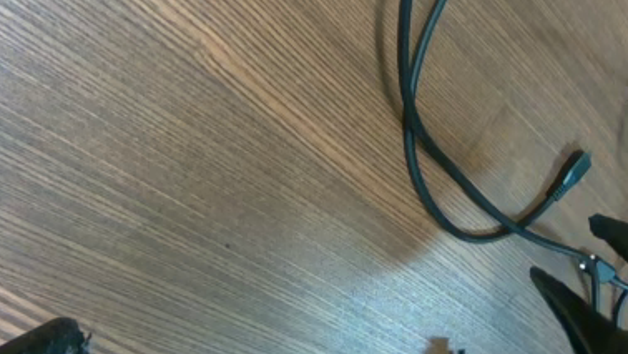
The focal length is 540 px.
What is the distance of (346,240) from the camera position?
29.4 centimetres

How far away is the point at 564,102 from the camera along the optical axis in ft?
1.145

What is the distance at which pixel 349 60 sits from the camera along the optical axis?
27.2 centimetres

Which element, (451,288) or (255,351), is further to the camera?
(451,288)

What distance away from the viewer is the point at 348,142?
11.09 inches

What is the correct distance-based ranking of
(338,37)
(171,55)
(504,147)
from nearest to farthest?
(171,55) → (338,37) → (504,147)

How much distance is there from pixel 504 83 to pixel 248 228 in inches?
7.03

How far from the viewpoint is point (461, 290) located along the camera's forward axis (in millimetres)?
341

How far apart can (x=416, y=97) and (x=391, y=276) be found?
0.105m

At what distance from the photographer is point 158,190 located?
0.245 meters

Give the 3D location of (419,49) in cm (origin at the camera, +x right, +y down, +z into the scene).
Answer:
(5.8, -7.0, 28.8)

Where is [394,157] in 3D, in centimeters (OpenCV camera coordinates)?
(4.5, -1.1, 29.7)

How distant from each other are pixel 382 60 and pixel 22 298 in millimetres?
198

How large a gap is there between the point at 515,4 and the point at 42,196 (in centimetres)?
27.2

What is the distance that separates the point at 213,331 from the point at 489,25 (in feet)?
0.746

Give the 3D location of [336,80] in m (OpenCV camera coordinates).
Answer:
(0.012, -0.049, 0.271)

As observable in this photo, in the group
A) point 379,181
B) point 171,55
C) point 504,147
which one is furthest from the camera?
point 504,147

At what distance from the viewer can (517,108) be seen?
1.084 feet

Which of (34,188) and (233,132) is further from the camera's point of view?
(233,132)

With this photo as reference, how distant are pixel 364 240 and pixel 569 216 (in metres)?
0.173

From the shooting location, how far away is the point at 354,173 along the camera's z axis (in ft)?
0.944

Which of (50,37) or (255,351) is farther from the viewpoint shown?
(255,351)

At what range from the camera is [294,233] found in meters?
0.279
